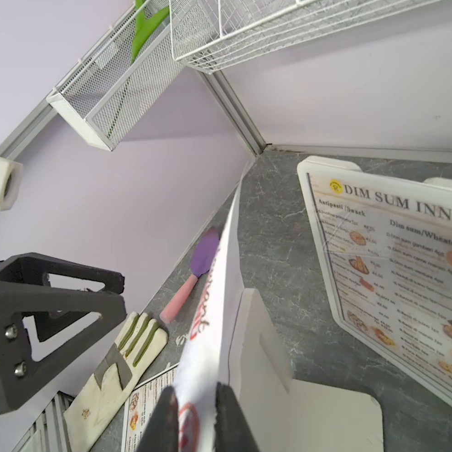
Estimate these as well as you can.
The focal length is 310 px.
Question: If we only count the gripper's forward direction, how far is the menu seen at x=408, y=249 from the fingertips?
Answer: approximately 13.7 centimetres

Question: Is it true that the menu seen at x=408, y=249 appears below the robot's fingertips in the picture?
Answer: no

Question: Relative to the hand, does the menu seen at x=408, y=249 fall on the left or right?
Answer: right

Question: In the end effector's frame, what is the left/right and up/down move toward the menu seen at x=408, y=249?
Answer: right by 15.8 centimetres / down by 2.5 centimetres

